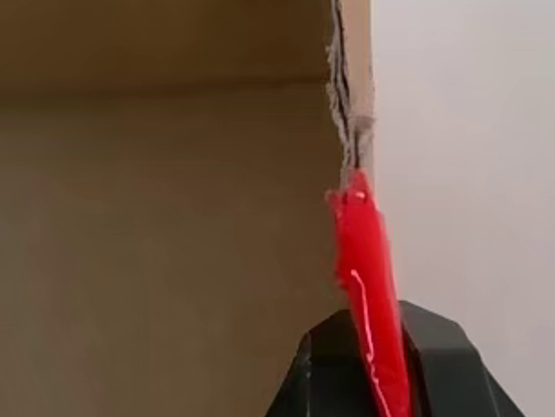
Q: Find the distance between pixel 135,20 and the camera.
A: 6.0 inches
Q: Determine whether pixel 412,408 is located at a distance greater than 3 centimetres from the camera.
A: yes
